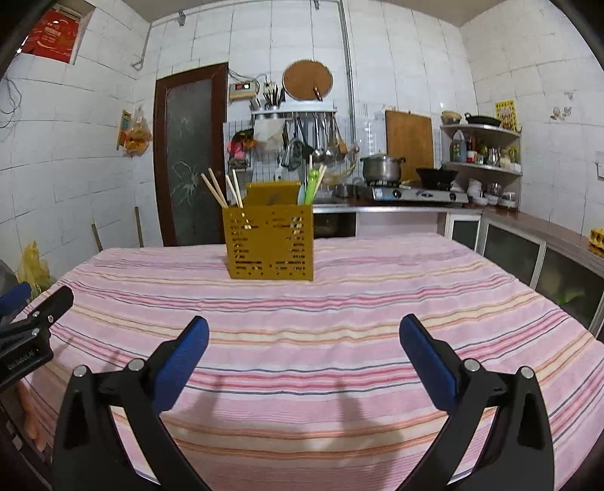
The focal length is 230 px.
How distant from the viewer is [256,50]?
1288mm

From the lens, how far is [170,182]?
63.08 inches

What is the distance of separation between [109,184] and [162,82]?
3.094 ft

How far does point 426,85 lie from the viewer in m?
1.41

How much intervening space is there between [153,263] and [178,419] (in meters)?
0.43

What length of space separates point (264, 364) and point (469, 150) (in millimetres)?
2033

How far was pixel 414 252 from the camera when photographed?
469 millimetres

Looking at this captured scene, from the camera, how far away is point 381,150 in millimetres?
1582

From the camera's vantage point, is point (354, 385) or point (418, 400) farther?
point (354, 385)

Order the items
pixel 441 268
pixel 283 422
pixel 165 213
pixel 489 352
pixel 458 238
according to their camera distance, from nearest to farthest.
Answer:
1. pixel 283 422
2. pixel 489 352
3. pixel 441 268
4. pixel 458 238
5. pixel 165 213

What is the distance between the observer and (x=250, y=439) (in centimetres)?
12.7

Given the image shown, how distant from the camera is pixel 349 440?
0.12m

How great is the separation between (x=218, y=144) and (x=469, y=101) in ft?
7.53

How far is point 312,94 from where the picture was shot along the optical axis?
1.43 metres

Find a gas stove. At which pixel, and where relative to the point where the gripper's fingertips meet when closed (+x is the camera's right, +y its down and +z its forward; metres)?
(419,195), offset (0.674, -0.344, 1.073)

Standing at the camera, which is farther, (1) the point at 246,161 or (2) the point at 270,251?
(1) the point at 246,161

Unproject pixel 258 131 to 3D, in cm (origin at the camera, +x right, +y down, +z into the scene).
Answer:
(-29.1, -75.7, 135.7)

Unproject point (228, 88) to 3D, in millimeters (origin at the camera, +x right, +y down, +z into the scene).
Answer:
(-555, -1198, 1382)
